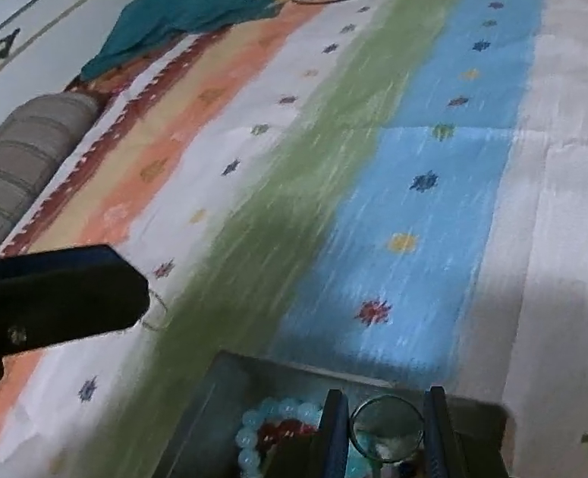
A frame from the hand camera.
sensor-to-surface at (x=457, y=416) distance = 16.0 centimetres
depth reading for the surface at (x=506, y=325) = 23.6 centimetres
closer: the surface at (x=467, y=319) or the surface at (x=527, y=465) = the surface at (x=527, y=465)
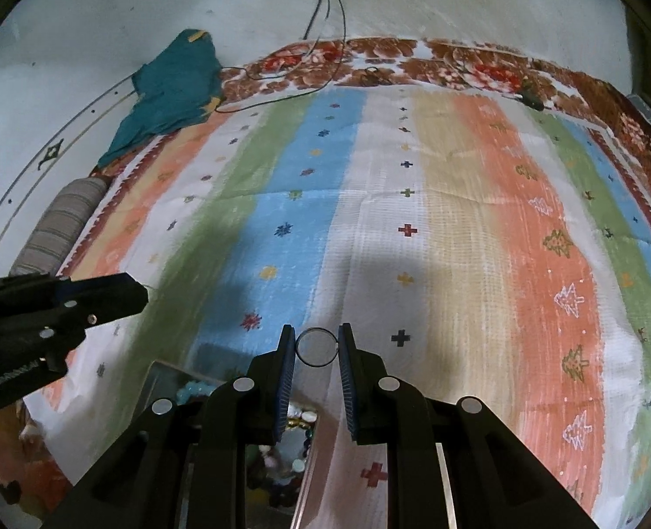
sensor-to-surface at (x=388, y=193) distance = 31.2 centimetres
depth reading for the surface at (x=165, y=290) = 28.8 centimetres
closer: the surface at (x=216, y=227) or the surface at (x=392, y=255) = the surface at (x=392, y=255)
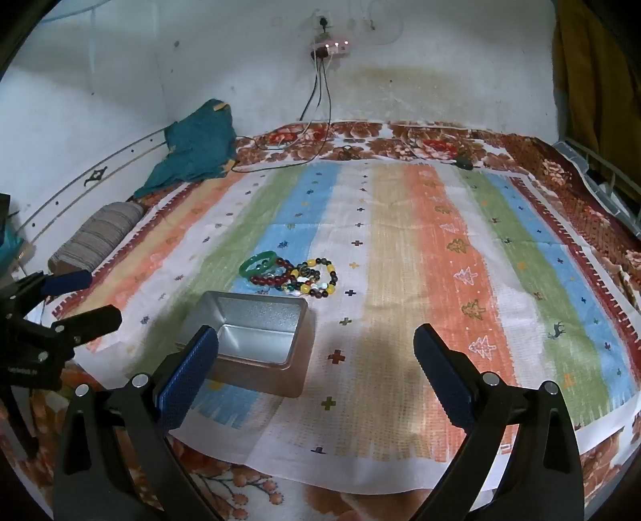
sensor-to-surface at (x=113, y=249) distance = 56.6 centimetres
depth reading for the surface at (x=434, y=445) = 17.4 centimetres
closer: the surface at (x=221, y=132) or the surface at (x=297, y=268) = the surface at (x=297, y=268)
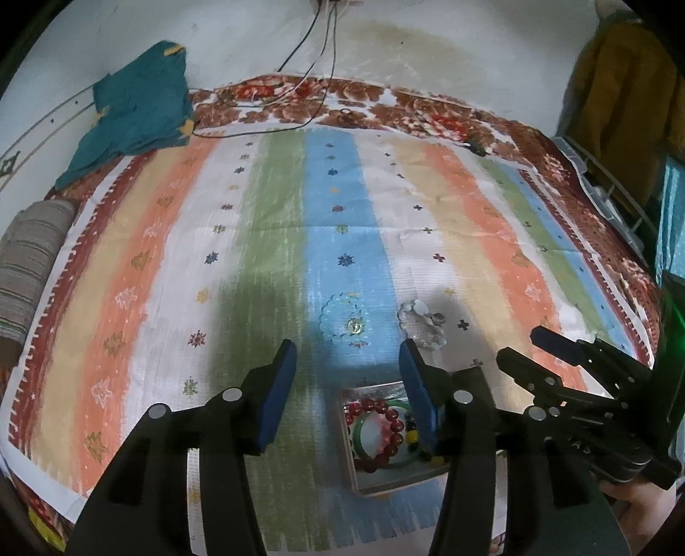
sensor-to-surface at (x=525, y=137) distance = 80.9 centimetres
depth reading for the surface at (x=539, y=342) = 17.4 centimetres
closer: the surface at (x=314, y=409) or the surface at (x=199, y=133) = the surface at (x=314, y=409)
